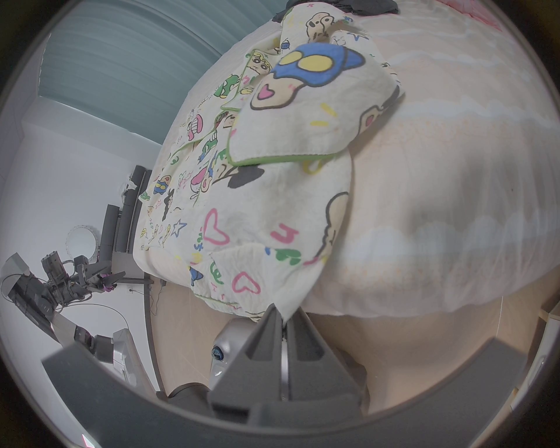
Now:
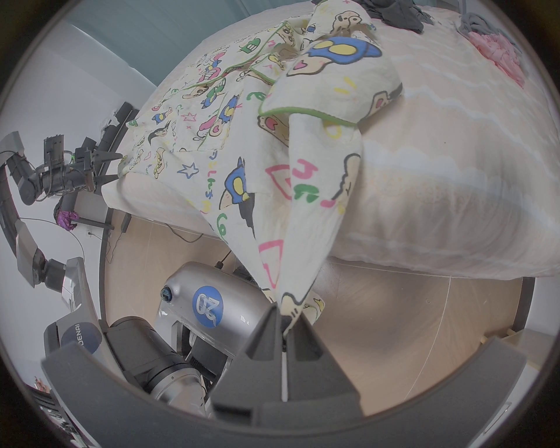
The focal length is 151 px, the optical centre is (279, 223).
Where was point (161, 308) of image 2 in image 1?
[214, 367]
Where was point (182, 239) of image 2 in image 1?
hidden
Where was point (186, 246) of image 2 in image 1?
hidden
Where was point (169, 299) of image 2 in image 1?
[221, 358]
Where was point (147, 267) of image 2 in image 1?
[193, 317]
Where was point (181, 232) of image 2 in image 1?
hidden
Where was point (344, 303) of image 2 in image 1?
[400, 326]
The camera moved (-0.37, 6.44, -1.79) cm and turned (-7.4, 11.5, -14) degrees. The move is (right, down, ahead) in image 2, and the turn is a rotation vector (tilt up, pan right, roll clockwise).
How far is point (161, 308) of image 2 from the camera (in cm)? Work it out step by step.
In image 1: (214, 367)
Lens distortion: too large to triangulate
Depth by eye ~ 35.0 cm
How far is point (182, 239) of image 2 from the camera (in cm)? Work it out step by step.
In image 1: hidden, so can't triangulate
Depth by eye ~ 74.0 cm
